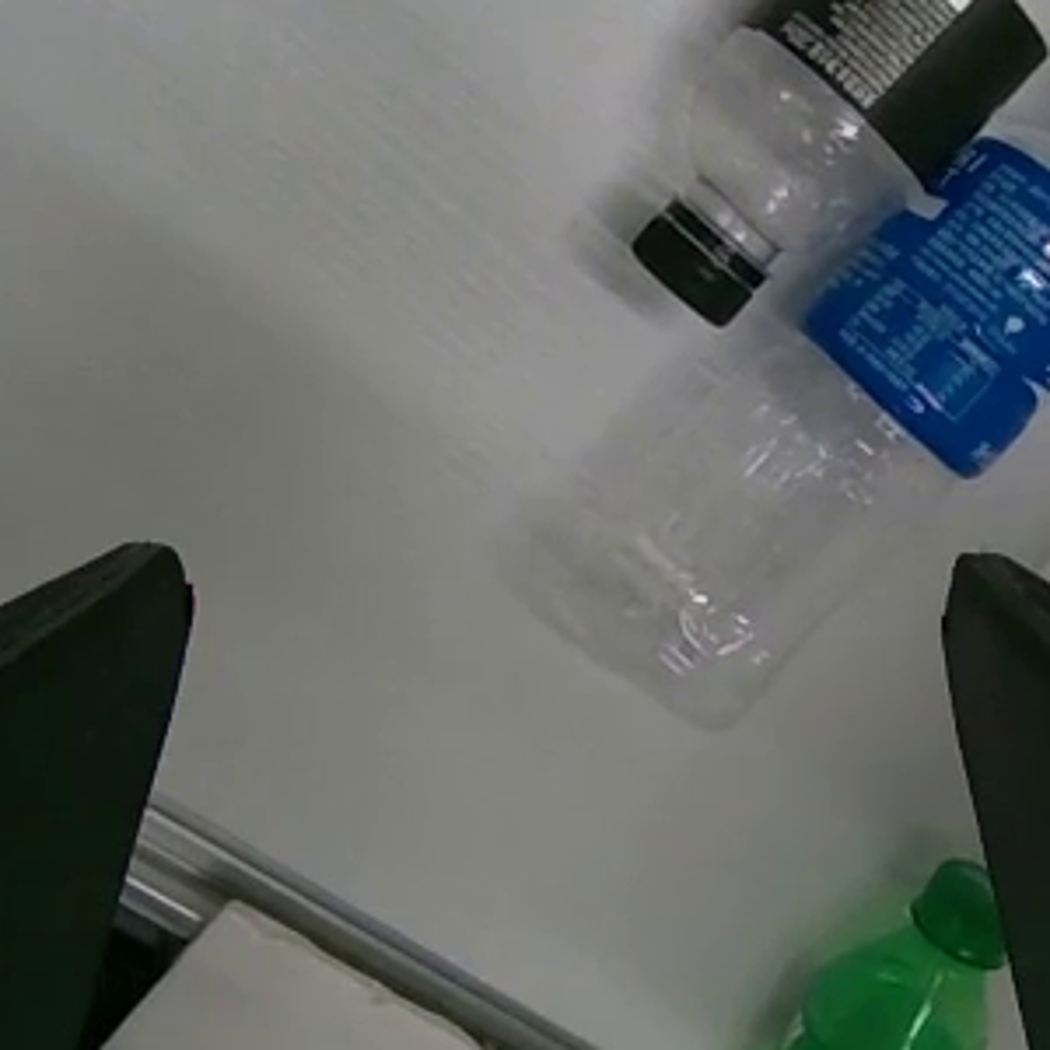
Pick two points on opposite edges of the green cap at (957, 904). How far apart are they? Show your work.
Real size: about 2.8 cm
Edge pixels: (957, 862), (957, 957)
Apparent size = 957 - 862 = 95 px
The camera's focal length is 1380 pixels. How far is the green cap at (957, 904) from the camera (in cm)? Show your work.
Depth = focal length * real size / apparent size = 1380 * 2.8 / 95 = 40.7 cm
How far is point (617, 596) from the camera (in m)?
0.41
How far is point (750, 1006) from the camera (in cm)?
46.6
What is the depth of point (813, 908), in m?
0.46
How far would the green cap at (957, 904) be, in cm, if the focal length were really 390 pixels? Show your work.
Depth = focal length * real size / apparent size = 390 * 2.8 / 95 = 11.5 cm
